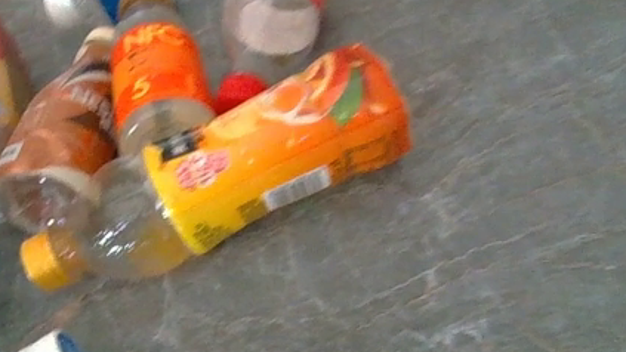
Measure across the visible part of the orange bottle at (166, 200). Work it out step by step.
Real span ≈ 20.1 cm
Edges: (25, 269), (397, 89)
Apparent span = √((397 − 25)² + (269 − 89)²) = 413 px
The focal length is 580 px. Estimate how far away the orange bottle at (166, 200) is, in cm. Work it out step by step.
Depth = focal length × real span / apparent span = 580 × 20.1 / 413 = 28.2 cm
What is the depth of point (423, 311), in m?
0.27
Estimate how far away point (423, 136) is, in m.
0.32
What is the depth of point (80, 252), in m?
0.29
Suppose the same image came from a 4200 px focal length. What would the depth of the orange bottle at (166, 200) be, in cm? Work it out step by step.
Depth = focal length × real span / apparent span = 4200 × 20.1 / 413 = 204.4 cm
